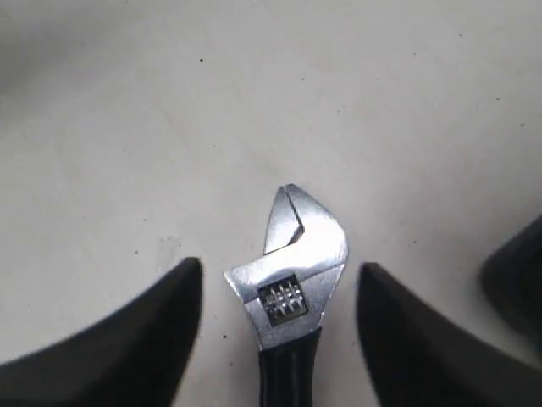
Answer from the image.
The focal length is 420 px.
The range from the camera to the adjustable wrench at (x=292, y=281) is 17.0 cm.
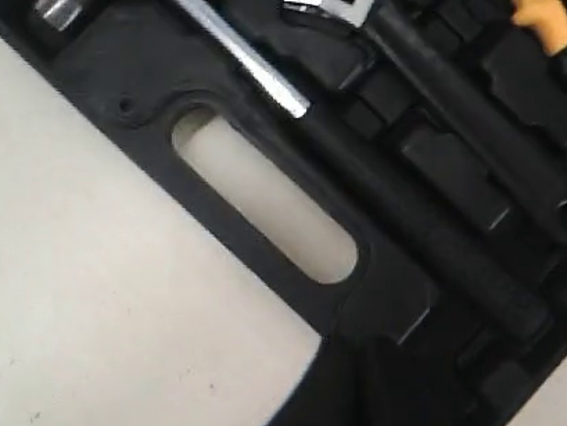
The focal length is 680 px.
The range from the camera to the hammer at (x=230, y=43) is 27.3 cm.
